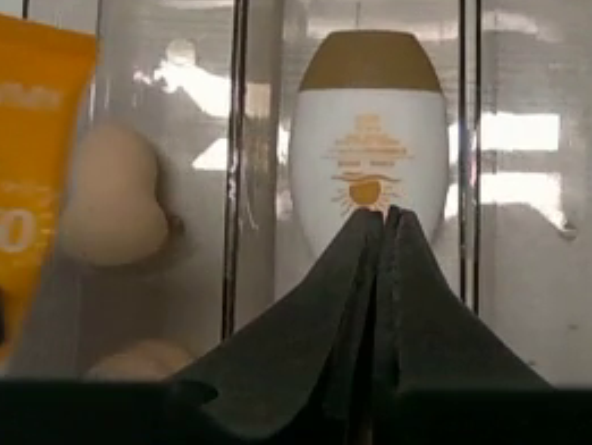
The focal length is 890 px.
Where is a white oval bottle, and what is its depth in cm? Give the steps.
Pixel: (368, 126)
Endpoints: (289, 143), (447, 143)
Apparent size = 447 - 289 = 158 px
True size ≈ 6.2 cm
Depth = focal length × true size / apparent size = 890 × 6.2 / 158 = 34.9 cm
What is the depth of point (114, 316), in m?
0.354
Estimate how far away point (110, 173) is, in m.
0.330
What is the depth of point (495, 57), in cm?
36.5
